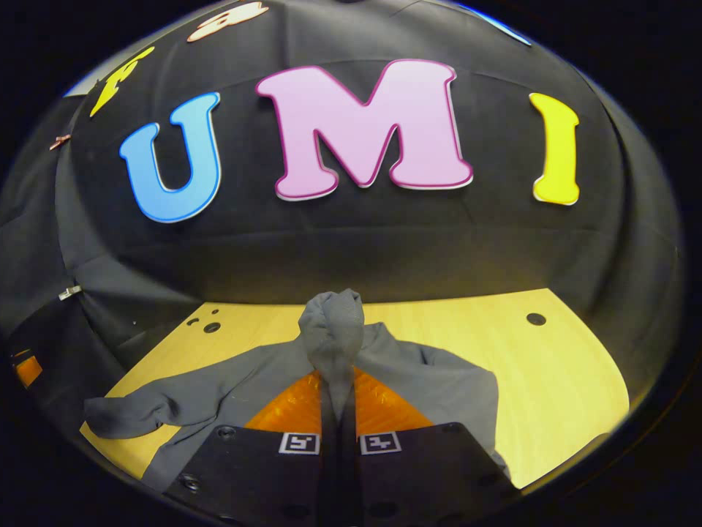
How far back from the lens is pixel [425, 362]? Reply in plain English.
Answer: Estimated at 0.371m.
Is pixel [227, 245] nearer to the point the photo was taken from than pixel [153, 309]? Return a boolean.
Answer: True
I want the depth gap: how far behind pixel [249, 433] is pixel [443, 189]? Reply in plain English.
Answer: Roughly 0.330m.
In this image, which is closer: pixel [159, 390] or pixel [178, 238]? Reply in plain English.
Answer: pixel [159, 390]
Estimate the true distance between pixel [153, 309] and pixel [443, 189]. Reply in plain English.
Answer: The distance is about 0.918m.
